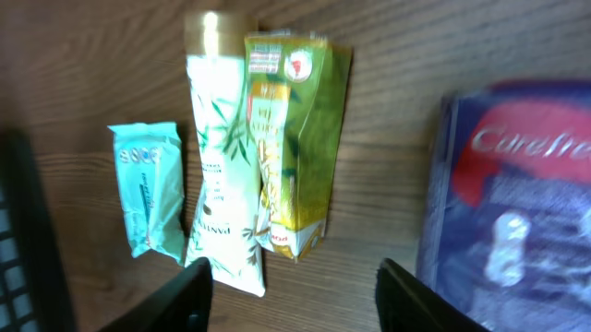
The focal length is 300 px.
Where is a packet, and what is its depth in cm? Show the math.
Position in the image: (149, 166)
Edge pixels: (143, 124), (150, 248)
Size in the image = √((150 - 143)² + (248 - 124)²) = 124 px
Physical size ≈ 10.9 cm
Distance = focal length × physical size / size in the image = 300 × 10.9 / 124 = 26.4 cm
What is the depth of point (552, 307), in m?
0.113
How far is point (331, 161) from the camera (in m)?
0.199
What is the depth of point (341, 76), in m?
0.174
